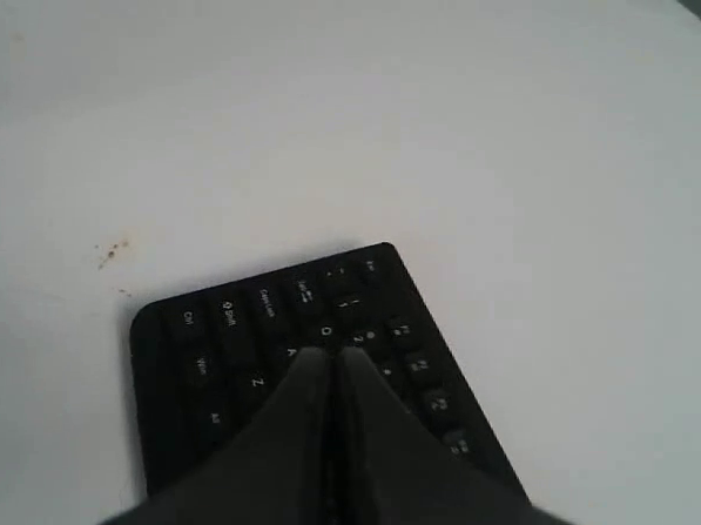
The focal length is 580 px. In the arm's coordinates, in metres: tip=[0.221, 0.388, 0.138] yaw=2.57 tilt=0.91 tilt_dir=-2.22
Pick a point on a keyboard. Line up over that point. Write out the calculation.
Keyboard: at (211, 349)
Spot straight below the gripper: (283, 522)
Offset right in the picture ≈ -0.037 m
Offset up in the picture ≈ 0.069 m
Picture right, in the arm's axes = (cos(yaw), sin(yaw)) = (cos(2.57), sin(2.57)) = (-0.841, 0.541)
Picture up, in the arm's axes = (-sin(yaw), cos(yaw)) = (-0.541, -0.841)
Move = offset right · picture right + offset up · picture up = -0.037 · (-0.841, 0.541) + 0.069 · (-0.541, -0.841) = (-0.006, -0.078) m
Target = tip + move = (0.221, 0.388) + (-0.006, -0.078) = (0.215, 0.310) m
Distance to move = √((-0.006)² + (-0.078)²) = 0.078 m
Lined up before moving (within 0.02 m)? 0.078 ≥ 0.02, so no
